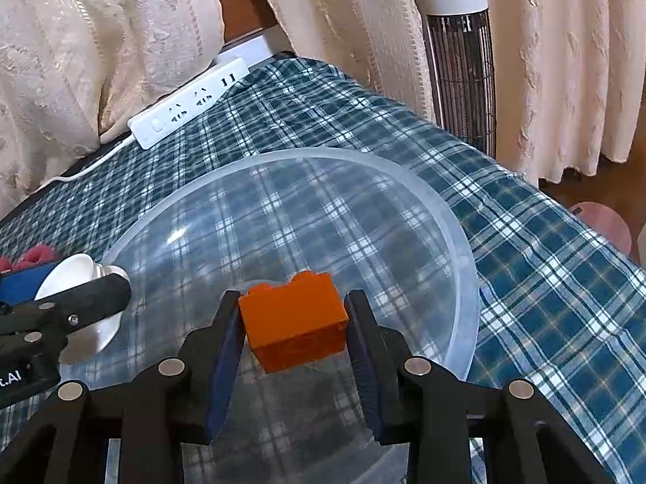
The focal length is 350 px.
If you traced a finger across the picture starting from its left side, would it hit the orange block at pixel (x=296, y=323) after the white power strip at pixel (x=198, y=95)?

yes

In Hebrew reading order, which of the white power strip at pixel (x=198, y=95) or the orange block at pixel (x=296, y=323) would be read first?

the orange block

